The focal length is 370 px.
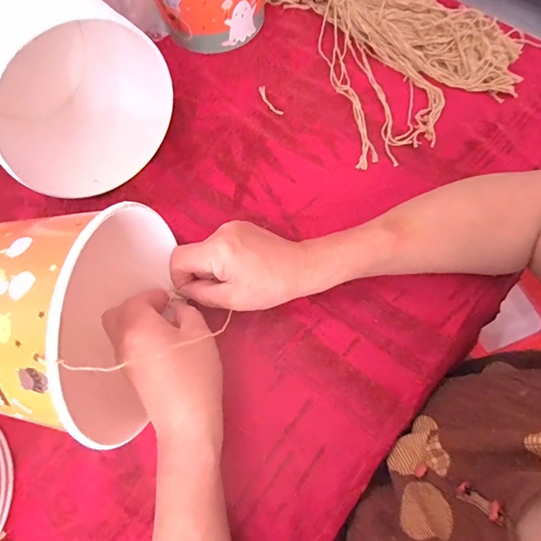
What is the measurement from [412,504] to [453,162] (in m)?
0.321

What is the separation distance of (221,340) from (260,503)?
134 millimetres

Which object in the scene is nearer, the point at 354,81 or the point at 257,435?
the point at 257,435

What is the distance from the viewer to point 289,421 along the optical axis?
316 mm

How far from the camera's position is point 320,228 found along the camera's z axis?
1.217ft

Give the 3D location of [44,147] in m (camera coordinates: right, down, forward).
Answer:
(-0.237, -0.129, 0.392)

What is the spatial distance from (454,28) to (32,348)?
0.500 meters

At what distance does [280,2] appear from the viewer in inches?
19.18

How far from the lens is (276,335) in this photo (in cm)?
34.0

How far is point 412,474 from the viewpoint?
0.282 meters

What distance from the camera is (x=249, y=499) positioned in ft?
0.969

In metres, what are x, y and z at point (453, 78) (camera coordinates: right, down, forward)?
(0.208, -0.219, 0.424)

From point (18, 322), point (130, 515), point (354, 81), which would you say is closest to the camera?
point (18, 322)

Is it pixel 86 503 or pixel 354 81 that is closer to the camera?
pixel 86 503

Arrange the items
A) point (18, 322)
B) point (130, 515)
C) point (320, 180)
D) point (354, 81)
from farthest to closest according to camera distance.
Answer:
point (354, 81), point (320, 180), point (130, 515), point (18, 322)

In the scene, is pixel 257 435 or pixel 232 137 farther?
pixel 232 137

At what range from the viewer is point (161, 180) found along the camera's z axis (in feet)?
1.280

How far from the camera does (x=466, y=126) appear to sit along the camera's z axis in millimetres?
404

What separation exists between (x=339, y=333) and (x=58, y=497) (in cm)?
27.0

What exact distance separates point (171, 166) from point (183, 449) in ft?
0.909

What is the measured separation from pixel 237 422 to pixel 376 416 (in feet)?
0.385

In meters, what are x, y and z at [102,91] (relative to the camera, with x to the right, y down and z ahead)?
(-0.183, -0.195, 0.405)

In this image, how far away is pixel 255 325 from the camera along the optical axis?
0.344 meters
